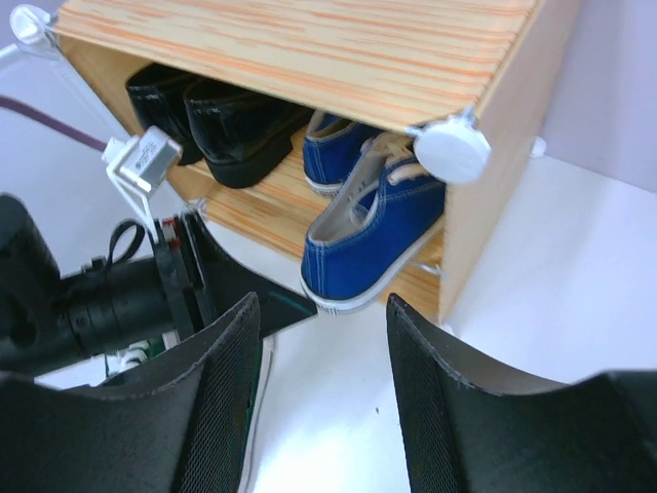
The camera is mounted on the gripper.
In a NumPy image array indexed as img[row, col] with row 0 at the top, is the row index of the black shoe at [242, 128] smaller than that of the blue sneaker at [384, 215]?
Yes

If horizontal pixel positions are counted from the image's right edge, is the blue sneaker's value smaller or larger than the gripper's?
Smaller

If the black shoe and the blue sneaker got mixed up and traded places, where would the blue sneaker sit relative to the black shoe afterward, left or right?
Left

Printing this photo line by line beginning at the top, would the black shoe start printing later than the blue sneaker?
No

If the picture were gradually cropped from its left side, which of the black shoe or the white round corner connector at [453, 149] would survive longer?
The white round corner connector

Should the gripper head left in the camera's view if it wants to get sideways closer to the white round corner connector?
No

